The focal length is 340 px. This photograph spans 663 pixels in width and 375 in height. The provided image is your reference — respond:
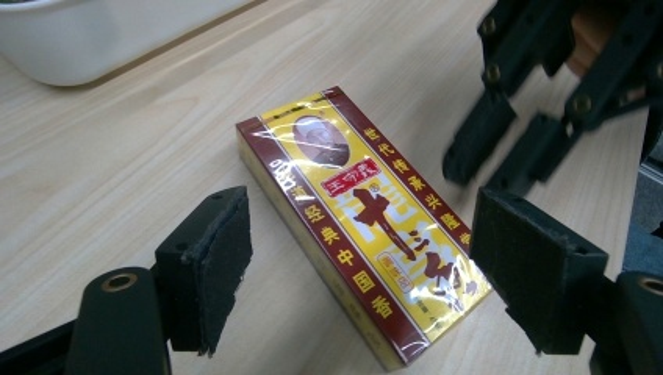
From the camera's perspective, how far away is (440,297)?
0.12 meters

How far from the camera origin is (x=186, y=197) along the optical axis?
0.16 meters

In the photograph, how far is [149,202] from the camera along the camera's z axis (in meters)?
0.15

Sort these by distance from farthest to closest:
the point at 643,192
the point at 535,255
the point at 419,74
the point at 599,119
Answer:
the point at 643,192
the point at 419,74
the point at 599,119
the point at 535,255

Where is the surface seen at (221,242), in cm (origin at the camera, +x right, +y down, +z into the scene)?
(-2.5, 1.2, 7.7)

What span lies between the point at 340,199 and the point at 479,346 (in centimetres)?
8.6

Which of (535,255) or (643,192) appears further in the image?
(643,192)

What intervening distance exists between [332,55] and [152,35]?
108mm

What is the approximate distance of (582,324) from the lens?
0.203ft

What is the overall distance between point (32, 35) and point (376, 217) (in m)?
0.17

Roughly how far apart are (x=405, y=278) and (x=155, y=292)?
0.09 metres

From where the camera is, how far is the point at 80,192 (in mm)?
151

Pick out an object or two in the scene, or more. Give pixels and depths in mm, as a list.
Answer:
- white tray (100, 35): 164 mm

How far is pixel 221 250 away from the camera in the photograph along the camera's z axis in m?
0.08

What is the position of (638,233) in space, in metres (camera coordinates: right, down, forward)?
(0.280, 0.042, 0.307)

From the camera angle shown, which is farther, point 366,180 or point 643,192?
point 643,192

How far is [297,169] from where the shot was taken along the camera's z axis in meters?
0.15

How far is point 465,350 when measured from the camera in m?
0.14
